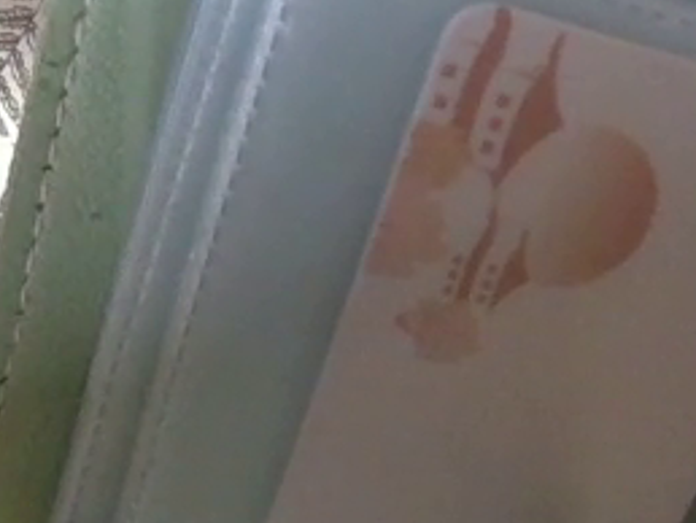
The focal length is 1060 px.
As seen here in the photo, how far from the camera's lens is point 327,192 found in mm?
77

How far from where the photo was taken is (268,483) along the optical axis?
0.087 meters

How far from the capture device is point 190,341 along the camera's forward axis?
80mm

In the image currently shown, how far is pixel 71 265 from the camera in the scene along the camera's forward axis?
0.078 meters

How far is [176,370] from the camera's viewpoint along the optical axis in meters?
0.081

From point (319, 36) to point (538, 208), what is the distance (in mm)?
22

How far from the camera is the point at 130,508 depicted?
86mm

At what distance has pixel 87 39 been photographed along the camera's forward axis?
7.1 cm

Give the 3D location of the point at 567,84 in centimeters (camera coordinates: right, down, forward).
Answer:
(1.6, -1.3, 7.5)

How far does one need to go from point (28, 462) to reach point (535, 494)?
4.2 centimetres

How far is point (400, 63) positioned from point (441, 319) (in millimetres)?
21

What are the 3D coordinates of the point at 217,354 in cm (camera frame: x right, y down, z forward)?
(-1.0, 0.7, 8.1)

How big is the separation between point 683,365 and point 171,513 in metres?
0.043

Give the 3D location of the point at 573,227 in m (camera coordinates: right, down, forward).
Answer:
(0.017, -0.003, 0.081)

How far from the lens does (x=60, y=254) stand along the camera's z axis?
0.254 feet

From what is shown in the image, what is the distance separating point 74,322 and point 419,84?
1.24 inches

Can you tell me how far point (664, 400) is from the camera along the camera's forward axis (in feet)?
0.285
